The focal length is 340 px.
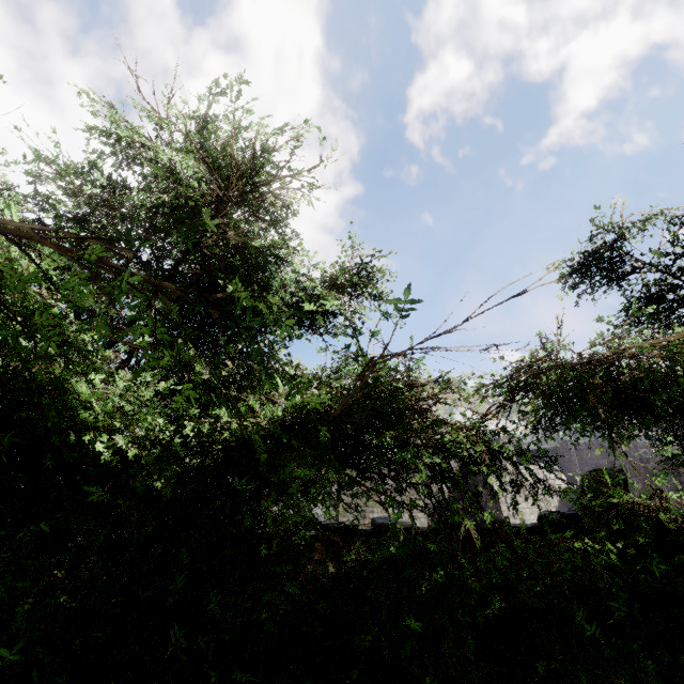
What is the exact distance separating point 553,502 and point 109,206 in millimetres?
34375

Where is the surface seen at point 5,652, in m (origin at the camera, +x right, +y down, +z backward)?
(-1.62, 1.49, -1.64)

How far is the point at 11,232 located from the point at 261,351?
101 centimetres

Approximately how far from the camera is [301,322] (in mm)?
6738

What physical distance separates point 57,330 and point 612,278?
8094mm

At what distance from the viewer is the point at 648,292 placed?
591 centimetres

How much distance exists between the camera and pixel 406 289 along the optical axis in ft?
6.33

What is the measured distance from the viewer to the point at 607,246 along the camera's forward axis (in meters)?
6.38

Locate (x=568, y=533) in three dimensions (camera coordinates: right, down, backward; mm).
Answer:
(2349, 1994, -3555)

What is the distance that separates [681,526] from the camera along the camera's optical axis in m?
3.23

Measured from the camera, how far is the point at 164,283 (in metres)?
1.35

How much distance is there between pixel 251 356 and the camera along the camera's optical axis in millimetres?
1383

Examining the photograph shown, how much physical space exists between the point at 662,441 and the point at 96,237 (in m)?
7.96

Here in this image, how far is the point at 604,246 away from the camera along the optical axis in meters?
6.42

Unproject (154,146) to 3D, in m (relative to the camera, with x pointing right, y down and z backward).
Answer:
(-2.48, -2.58, -4.52)

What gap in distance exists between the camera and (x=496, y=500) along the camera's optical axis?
75.9 feet

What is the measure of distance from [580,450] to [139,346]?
43.7 metres
